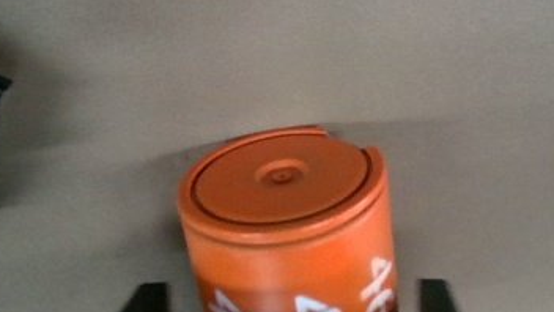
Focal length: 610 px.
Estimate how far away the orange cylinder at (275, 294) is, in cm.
12.9
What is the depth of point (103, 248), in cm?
15.3
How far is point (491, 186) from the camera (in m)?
0.17
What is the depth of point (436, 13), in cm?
14.7
